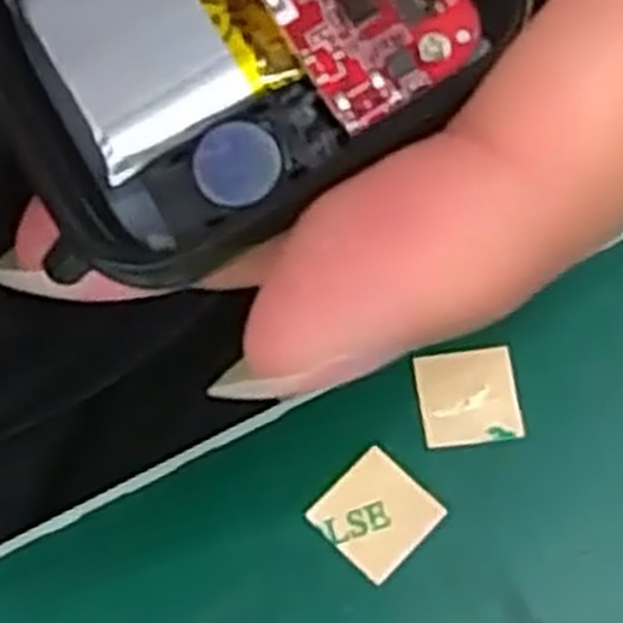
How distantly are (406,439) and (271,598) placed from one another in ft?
0.102

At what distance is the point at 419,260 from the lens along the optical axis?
0.077 m

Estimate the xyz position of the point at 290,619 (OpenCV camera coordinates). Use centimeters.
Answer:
(-0.3, 4.4, 15.3)

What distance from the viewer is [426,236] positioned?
7.7 centimetres

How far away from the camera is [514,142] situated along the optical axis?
0.074 m

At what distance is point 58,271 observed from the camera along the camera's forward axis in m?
0.093

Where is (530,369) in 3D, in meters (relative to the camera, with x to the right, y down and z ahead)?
(0.034, 0.009, 0.166)

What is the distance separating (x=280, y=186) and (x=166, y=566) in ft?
0.286

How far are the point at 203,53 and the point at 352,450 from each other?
0.275 ft

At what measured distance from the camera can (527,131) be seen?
7.4 cm

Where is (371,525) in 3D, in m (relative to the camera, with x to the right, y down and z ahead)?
(0.009, 0.032, 0.158)

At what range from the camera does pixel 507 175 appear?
0.074 metres

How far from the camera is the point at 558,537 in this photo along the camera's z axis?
0.156m

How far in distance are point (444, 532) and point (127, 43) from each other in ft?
0.299

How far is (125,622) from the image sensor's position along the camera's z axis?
0.509 feet

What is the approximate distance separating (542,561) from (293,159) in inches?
3.58

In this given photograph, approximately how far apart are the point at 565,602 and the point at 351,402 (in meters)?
0.044

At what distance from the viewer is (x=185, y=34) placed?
9.3 centimetres
